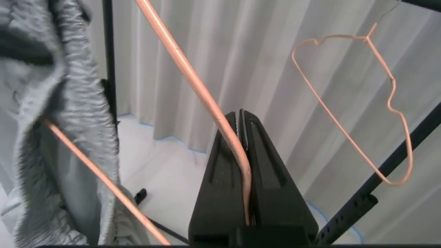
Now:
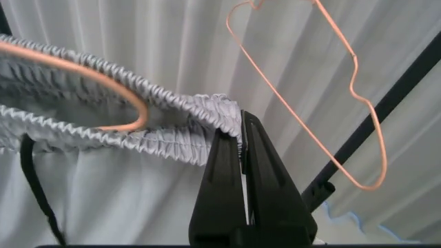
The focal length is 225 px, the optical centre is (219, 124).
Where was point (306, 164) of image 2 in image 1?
[340, 189]
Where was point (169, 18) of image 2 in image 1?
[218, 46]
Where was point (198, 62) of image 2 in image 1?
[240, 85]
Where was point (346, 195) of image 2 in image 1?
[383, 225]
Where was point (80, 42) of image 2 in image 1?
[137, 64]
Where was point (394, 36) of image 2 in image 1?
[433, 67]
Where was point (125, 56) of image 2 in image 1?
[174, 77]
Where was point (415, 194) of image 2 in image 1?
out of view
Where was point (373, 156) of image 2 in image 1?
[412, 185]
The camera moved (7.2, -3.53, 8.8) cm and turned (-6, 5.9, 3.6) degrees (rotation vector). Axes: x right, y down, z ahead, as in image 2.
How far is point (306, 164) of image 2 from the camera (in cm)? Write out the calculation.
In image 1: (340, 189)
Lens distortion: small
With the camera's turn undone = (340, 189) rotated by (6, -5.9, -3.6) degrees = (312, 155)
Parallax in y = 155 - 164 = -9 px, too small to triangulate
Depth ≈ 118.2 cm
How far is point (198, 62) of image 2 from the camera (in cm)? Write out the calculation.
In image 1: (240, 85)
Lens distortion: small
With the camera's turn undone = (240, 85) rotated by (6, -5.9, -3.6) degrees = (214, 60)
Parallax in x = 214 - 198 = 16 px
Pixels from centre = 214 - 219 = -5 px
Depth = (focal length · move right - pixels from centre · move ahead) / parallax = (225 · 7.2 - (-5) · 8.8) / 16 = (1620 - (-44)) / 16 = 1664 / 16 = 104.0 cm
